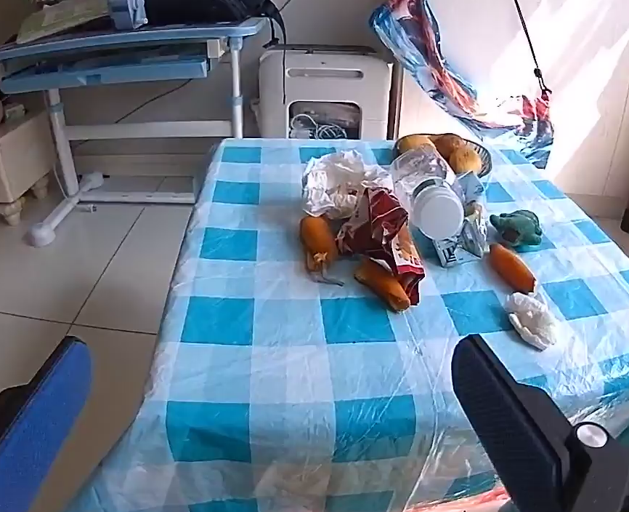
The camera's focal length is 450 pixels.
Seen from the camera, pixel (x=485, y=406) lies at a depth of 9.5 cm.
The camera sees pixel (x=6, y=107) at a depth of 115.6 cm.
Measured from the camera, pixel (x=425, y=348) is 33.4 cm away.
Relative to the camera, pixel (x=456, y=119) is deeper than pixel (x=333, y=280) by 72.5 cm.
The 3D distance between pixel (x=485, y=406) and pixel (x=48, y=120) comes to 155.9 cm.
